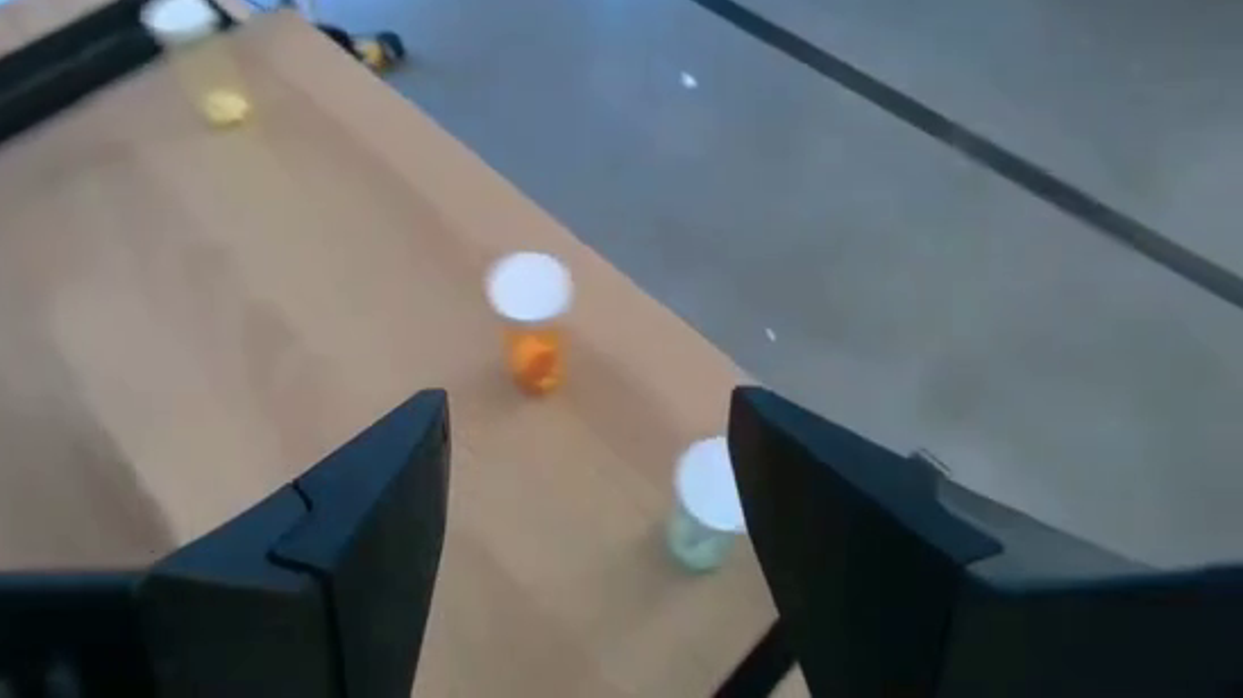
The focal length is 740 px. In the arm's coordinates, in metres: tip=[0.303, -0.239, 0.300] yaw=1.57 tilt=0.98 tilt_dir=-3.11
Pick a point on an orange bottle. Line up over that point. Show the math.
Orange bottle: at (529, 325)
Going straight down, the gripper lands at: (592, 633)
Error right in the image ≈ -0.017 m
Error up in the image ≈ 0.080 m
Image right, in the arm's axes = (cos(yaw), sin(yaw)) = (cos(1.57), sin(1.57)) = (0.001, 1.000)
Image up, in the arm's axes = (-sin(yaw), cos(yaw)) = (-1.000, 0.001)
Move = error right * image right + error up * image up = -0.017 * (0.001, 1.000) + 0.080 * (-1.000, 0.001) = (-0.080, -0.017) m
New position = tip + move = (0.303, -0.239) + (-0.080, -0.017) = (0.223, -0.256) m
Distance to move = sqrt((-0.080)^2 + (-0.017)^2) = 0.082 m
Lined up before moving (within 0.02 m)? 0.082 >= 0.02, so no
